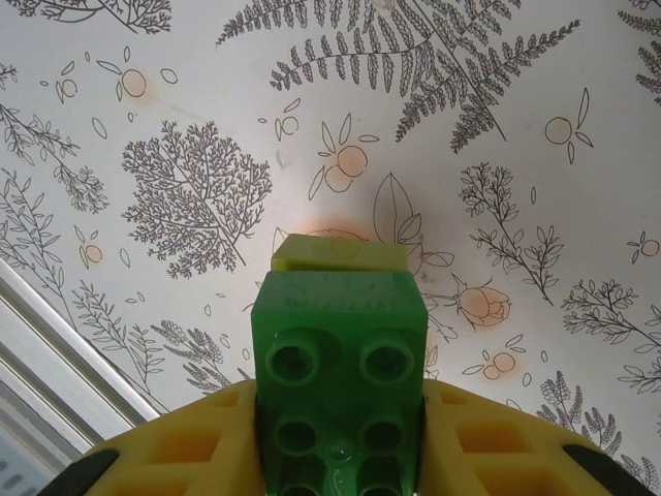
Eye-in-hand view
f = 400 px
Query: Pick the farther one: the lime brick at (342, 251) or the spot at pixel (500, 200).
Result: It would be the spot at pixel (500, 200).
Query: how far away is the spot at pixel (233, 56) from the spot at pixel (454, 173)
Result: The distance is about 8.4 cm.
